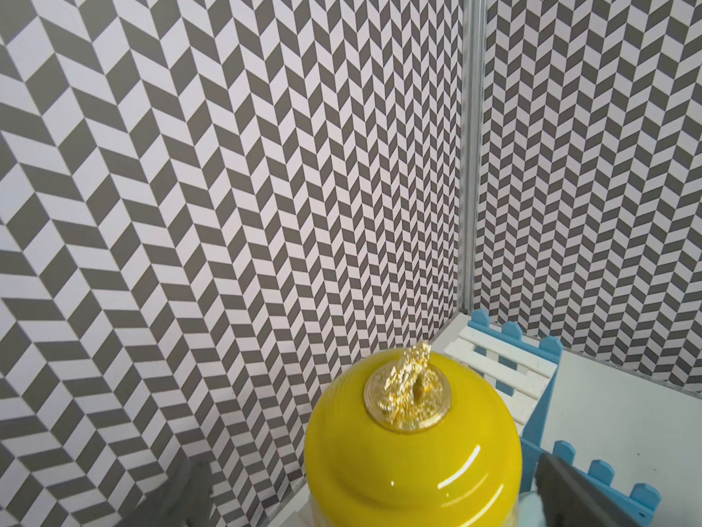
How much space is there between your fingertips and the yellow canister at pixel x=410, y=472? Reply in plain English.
The distance from the fingertips to the yellow canister at pixel x=410, y=472 is 81 mm.
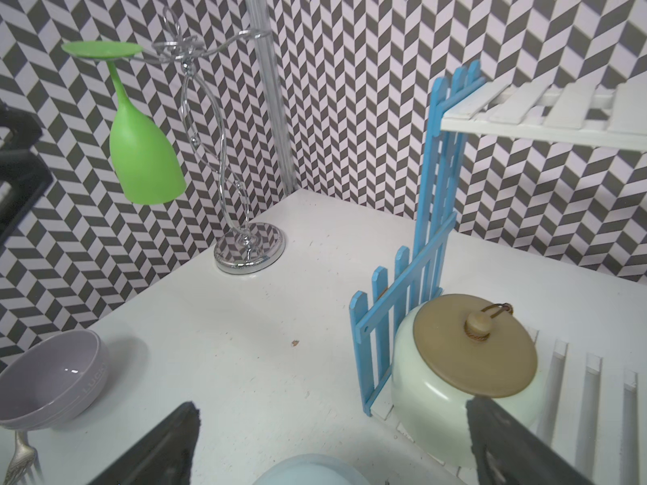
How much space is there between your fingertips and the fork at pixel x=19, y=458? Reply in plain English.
The distance from the fingertips to the fork at pixel x=19, y=458 is 445 mm.
